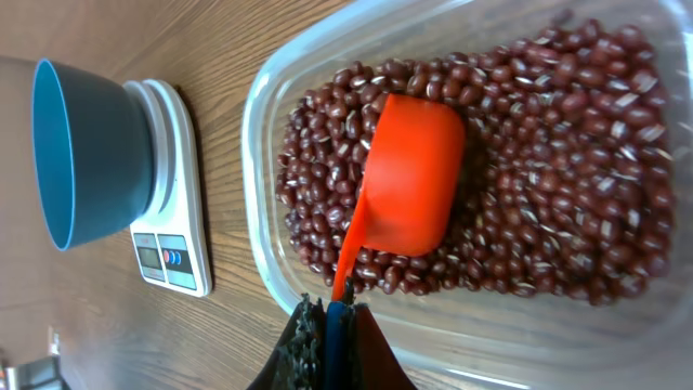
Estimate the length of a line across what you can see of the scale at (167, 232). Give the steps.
Real size ≈ 21.5 cm
Edge pixels: (149, 79), (175, 290)
Apparent size = √((175 - 149)² + (290 - 79)²) = 213 px
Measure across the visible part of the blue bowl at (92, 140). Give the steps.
Real size ≈ 13.8 cm
Edge pixels: (84, 71), (102, 236)
Apparent size = √((102 - 84)² + (236 - 71)²) = 166 px
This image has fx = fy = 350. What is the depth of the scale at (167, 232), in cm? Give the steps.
Depth = focal length × real size / apparent size = 350 × 21.5 / 213 = 35.3 cm
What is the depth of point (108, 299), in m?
0.582
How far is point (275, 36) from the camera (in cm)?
25.6
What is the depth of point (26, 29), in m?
0.695
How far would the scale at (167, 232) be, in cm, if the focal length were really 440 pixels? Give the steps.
Depth = focal length × real size / apparent size = 440 × 21.5 / 213 = 44.4 cm
